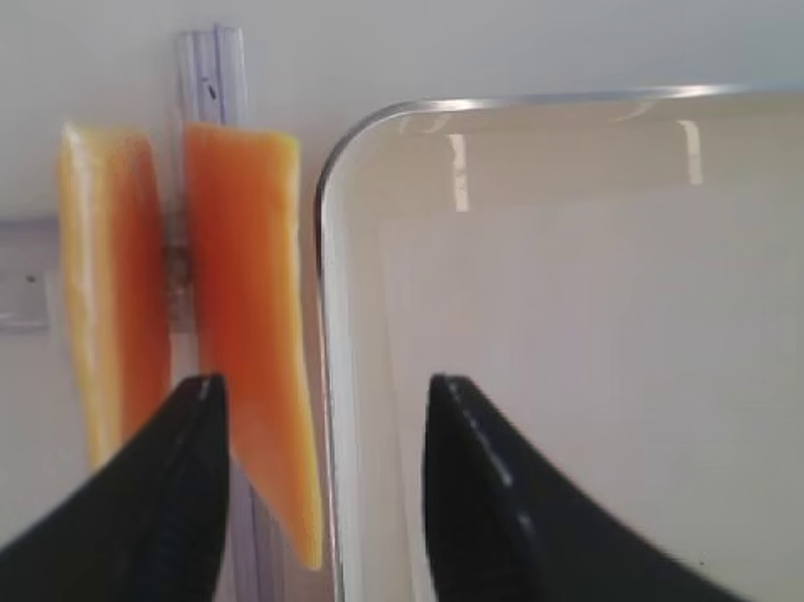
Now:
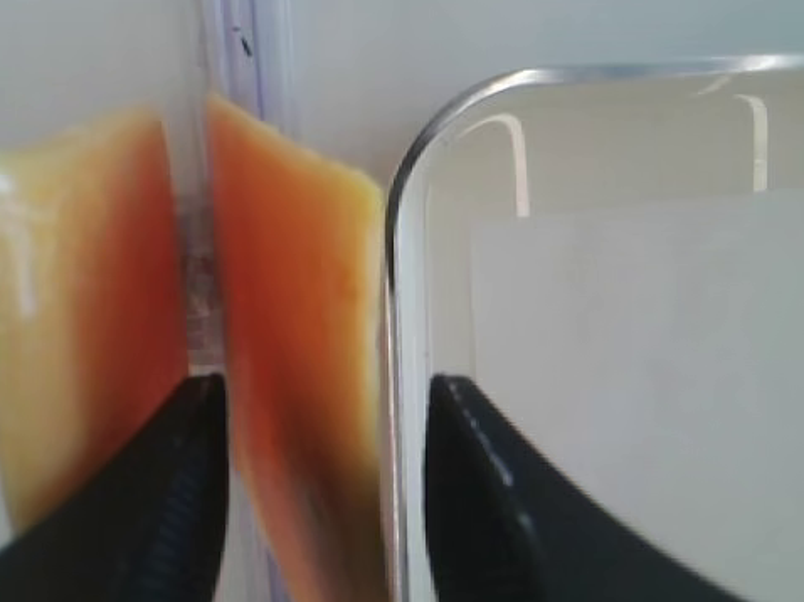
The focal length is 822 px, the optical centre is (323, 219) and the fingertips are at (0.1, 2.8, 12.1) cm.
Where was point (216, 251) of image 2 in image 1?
[189, 239]
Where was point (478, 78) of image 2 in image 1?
[386, 104]
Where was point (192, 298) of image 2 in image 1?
[171, 281]
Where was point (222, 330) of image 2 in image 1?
[194, 303]
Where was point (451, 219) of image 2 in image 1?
[365, 220]
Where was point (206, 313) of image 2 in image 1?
[181, 291]
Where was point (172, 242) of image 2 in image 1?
[158, 237]
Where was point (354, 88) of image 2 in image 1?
[291, 119]
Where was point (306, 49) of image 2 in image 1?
[257, 93]
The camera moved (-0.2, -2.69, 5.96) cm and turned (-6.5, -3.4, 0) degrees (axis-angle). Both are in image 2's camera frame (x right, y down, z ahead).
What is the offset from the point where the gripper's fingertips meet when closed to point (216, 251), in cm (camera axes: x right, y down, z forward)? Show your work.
Same point in image 1: (189, 239)
Lens distortion: small
Without the rotation = (189, 239) rotated by (6.5, 3.4, 0) degrees = (238, 146)
Disparity in y = 146 − 251 = -105 px
Pixels from centre = 146 − 219 = -73 px
Depth = (focal length × move down − pixels from centre × move ahead) ÷ disparity = (822 × (-2.69) − (-73) × 5.96) ÷ (-105) = (-2211.18 − (-435.08)) ÷ (-105) = -1776.1 ÷ (-105) = 16.9 cm
Right of the camera = (x − centre x) × depth ÷ focal length = (216 − 323) × 16.9 ÷ 822 = -2.2 cm
Down from the camera = (y − centre y) × depth ÷ focal length = (251 − 219) × 16.9 ÷ 822 = 0.7 cm
Offset = (right, down, depth) − fingertips = (-2.2, 0.7, 16.9) − (0.1, 2.8, 12.1) = (-2.3, -2.1, 4.8) cm
Between the fingers? no
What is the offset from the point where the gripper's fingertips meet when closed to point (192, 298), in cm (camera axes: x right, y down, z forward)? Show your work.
Same point in image 1: (171, 281)
Lens distortion: small
Without the rotation = (171, 281) rotated by (6.5, 3.4, 0) degrees = (221, 187)
Disparity in y = 187 − 298 = -111 px
Pixels from centre = 187 − 219 = -32 px
Depth = (focal length × move down − pixels from centre × move ahead) ÷ disparity = (822 × (-2.69) − (-32) × 5.96) ÷ (-111) = (-2211.18 − (-190.72)) ÷ (-111) = -2020.46 ÷ (-111) = 18.2 cm
Right of the camera = (x − centre x) × depth ÷ focal length = (192 − 323) × 18.2 ÷ 822 = -2.9 cm
Down from the camera = (y − centre y) × depth ÷ focal length = (298 − 219) × 18.2 ÷ 822 = 1.7 cm
Offset = (right, down, depth) − fingertips = (-2.9, 1.7, 18.2) − (0.1, 2.8, 12.1) = (-3.0, -1.1, 6.1) cm
Between the fingers? no
